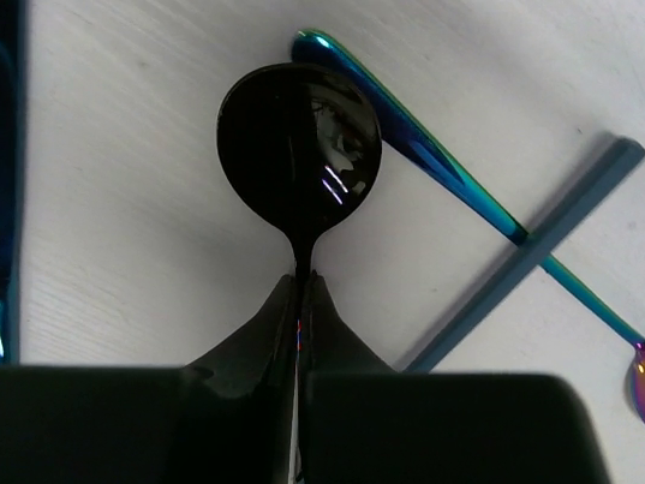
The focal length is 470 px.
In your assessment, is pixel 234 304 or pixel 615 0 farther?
pixel 234 304

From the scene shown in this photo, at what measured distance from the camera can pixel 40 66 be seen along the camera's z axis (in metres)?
0.11

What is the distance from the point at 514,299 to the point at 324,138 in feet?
0.28

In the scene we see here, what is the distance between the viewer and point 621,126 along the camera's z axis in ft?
0.39

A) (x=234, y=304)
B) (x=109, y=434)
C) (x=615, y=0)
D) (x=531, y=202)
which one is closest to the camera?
(x=109, y=434)

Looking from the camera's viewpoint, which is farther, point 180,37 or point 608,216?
point 608,216

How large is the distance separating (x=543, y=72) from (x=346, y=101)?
0.159ft

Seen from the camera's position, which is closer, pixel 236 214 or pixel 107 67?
pixel 107 67

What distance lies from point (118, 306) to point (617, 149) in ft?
0.51

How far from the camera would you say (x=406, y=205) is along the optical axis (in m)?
0.13

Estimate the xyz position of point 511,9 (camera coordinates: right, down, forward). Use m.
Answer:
(0.042, -0.052, 0.104)

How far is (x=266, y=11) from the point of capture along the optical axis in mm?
105

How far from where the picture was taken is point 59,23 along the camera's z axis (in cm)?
10.7

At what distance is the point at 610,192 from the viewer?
12.6cm

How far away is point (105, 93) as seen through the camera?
116 mm

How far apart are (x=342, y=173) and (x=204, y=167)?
3.8cm

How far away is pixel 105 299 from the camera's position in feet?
0.51

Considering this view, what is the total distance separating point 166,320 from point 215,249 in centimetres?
3.6

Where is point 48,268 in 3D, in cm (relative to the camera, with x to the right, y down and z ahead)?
(-8.6, 0.8, 14.7)

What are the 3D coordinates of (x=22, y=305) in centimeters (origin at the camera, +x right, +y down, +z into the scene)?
(-10.0, 2.1, 15.6)

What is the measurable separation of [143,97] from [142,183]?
2.5cm

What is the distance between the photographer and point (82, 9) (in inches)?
4.12

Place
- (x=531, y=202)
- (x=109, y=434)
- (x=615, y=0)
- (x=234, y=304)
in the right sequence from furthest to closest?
(x=234, y=304)
(x=531, y=202)
(x=615, y=0)
(x=109, y=434)
